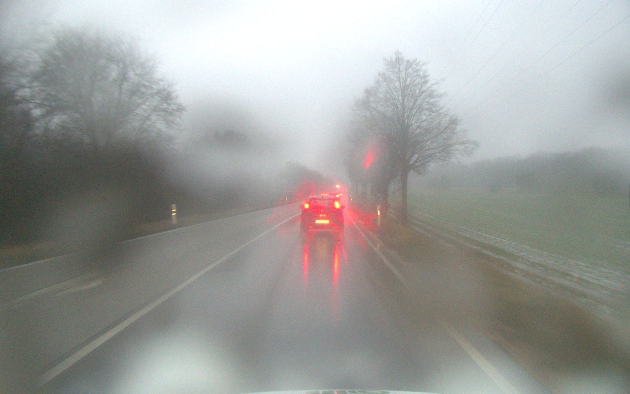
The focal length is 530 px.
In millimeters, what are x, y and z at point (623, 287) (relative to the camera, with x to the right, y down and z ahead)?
(13817, 4049, 24133)

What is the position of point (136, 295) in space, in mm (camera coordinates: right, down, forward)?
(-2695, 1415, 7768)

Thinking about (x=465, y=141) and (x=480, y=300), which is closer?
(x=480, y=300)

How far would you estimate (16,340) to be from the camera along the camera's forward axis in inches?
219

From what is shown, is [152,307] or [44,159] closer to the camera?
[152,307]

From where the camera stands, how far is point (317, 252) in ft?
62.3

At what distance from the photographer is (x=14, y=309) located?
22.5 feet

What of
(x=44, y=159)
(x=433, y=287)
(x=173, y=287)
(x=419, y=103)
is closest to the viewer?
(x=173, y=287)

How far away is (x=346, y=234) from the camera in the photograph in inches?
741

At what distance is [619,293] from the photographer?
69.8ft

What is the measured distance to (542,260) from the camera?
3014cm

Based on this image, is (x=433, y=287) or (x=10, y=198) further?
(x=10, y=198)

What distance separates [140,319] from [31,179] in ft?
50.7

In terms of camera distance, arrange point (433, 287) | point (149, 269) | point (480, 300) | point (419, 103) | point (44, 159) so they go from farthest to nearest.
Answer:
point (419, 103)
point (44, 159)
point (149, 269)
point (433, 287)
point (480, 300)

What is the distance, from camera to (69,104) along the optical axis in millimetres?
30692

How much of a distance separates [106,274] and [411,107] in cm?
3463

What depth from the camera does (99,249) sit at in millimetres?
13964

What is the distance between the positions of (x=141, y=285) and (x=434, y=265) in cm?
635

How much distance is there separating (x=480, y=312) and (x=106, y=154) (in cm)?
2648

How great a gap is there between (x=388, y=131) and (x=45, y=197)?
27.1 metres

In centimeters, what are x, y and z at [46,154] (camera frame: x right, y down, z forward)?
(-1177, -159, 2276)

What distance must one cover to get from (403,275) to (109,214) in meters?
20.2

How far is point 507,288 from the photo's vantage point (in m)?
8.16
